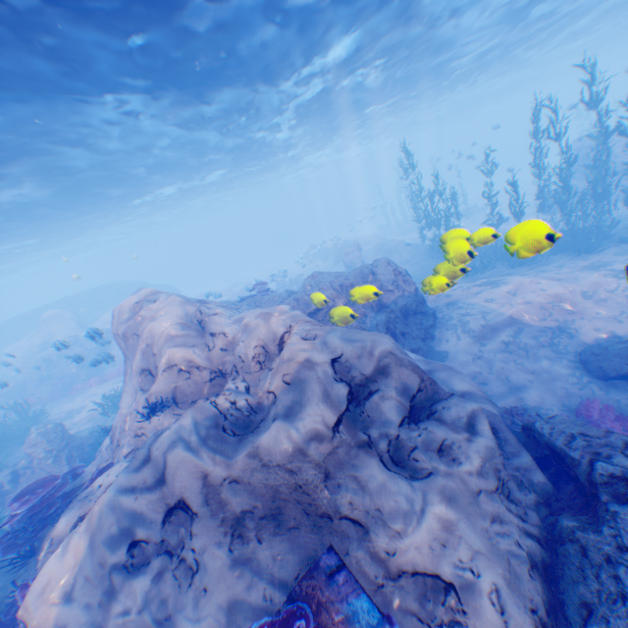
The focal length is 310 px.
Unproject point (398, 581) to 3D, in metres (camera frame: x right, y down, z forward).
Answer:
(1.13, 3.57, 4.19)

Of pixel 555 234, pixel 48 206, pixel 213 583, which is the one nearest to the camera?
pixel 213 583

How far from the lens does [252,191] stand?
5306 centimetres

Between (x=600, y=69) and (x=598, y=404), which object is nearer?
(x=598, y=404)

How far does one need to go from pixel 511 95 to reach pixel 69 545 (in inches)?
2749

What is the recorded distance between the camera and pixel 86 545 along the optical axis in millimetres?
5012

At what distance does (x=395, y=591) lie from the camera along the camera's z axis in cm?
418

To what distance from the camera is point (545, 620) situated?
3781mm

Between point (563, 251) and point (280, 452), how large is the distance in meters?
18.8

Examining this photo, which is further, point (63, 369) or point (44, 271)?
point (44, 271)

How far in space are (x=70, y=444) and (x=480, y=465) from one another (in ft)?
50.5

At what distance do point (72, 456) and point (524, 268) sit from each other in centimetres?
2252

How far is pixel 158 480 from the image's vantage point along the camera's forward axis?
16.8 ft

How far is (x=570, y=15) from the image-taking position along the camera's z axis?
72.1ft

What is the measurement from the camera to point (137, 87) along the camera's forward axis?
12141 millimetres

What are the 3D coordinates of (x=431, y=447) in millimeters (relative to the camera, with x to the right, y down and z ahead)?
(1822, 2081, 4879)

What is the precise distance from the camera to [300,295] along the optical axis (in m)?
11.8

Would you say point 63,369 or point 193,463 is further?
point 63,369

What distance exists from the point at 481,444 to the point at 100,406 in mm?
19296

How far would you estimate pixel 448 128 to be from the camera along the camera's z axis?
6419 centimetres

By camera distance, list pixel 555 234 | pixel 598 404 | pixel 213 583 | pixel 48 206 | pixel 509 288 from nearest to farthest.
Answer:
1. pixel 213 583
2. pixel 555 234
3. pixel 598 404
4. pixel 509 288
5. pixel 48 206

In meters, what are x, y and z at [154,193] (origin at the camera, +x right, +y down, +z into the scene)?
(-15.15, -11.42, 29.83)

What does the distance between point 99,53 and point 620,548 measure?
16.0 m
